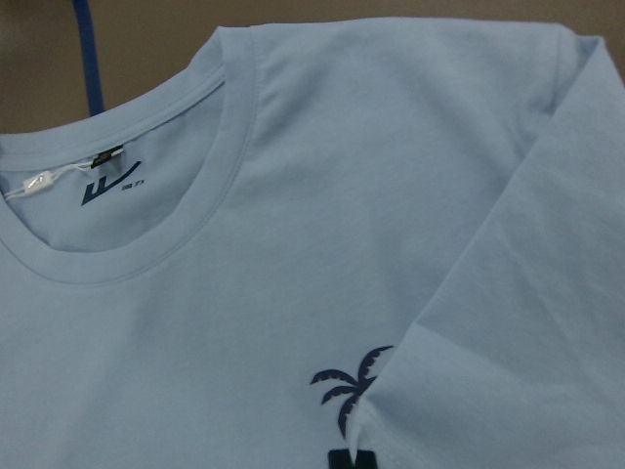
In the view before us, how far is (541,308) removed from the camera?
0.18 metres

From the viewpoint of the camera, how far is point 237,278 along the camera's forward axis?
21.9cm

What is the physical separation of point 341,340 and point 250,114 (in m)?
0.12

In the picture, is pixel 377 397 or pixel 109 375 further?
pixel 109 375

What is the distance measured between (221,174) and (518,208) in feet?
0.47

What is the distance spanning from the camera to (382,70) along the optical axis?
22.2cm

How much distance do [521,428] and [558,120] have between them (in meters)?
0.13

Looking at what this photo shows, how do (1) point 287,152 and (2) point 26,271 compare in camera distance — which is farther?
(2) point 26,271

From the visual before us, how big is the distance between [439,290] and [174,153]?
0.505 ft

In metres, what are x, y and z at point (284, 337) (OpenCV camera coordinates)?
(-0.013, 0.048, 0.207)

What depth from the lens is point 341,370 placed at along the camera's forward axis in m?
0.20

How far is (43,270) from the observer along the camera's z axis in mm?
250

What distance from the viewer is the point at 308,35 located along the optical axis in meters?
0.24

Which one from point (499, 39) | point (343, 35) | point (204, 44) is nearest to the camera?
point (499, 39)

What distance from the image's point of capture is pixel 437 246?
19.8 cm

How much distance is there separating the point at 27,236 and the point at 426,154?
0.22m

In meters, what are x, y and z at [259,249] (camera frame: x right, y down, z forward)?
(-0.026, 0.008, 0.219)

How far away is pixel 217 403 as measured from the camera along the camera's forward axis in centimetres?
21.0

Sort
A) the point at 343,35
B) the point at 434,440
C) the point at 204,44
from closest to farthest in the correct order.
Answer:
1. the point at 434,440
2. the point at 343,35
3. the point at 204,44

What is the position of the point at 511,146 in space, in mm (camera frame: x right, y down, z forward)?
(87, -38, 199)

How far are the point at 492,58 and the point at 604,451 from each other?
0.17 meters

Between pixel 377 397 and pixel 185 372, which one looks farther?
pixel 185 372

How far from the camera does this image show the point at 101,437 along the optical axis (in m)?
0.22
